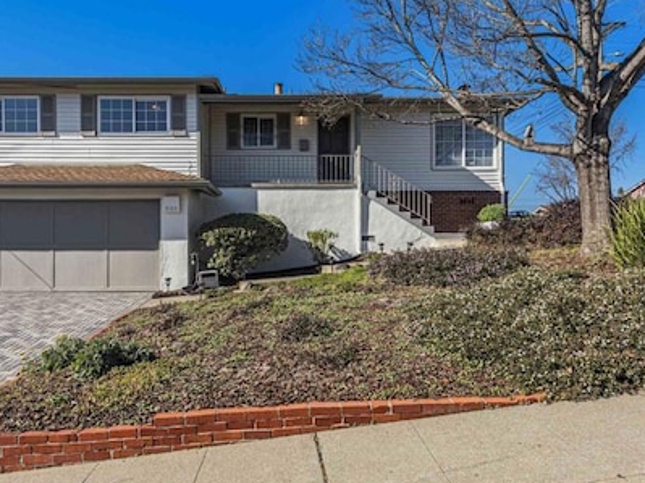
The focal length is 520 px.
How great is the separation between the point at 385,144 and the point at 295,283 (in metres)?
7.35

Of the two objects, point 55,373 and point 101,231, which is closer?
point 55,373

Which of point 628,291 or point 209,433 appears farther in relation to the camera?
point 628,291

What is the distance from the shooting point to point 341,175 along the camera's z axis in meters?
15.7

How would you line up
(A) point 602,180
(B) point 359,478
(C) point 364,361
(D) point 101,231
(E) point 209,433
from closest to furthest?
(B) point 359,478, (E) point 209,433, (C) point 364,361, (A) point 602,180, (D) point 101,231

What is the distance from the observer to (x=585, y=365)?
4060mm

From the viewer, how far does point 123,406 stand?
3793 millimetres

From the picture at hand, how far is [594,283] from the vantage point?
546cm

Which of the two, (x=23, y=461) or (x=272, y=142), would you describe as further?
(x=272, y=142)

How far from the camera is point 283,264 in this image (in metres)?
13.9

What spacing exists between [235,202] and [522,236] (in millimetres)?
7101

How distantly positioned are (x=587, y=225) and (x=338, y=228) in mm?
6231

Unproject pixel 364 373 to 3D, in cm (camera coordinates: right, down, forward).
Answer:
(33, 108, 425)

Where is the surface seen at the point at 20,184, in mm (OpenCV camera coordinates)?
(-6735, -1260, 11317)

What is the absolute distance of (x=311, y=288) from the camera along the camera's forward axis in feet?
27.7

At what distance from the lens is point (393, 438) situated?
349 cm

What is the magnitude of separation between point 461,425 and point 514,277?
2852 millimetres

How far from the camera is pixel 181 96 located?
13938 millimetres

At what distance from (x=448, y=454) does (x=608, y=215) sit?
24.7 feet

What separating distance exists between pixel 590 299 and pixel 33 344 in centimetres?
692

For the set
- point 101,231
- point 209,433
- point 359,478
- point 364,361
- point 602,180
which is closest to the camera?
point 359,478

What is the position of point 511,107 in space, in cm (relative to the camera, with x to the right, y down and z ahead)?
(375, -267, 1080)

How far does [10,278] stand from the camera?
466 inches
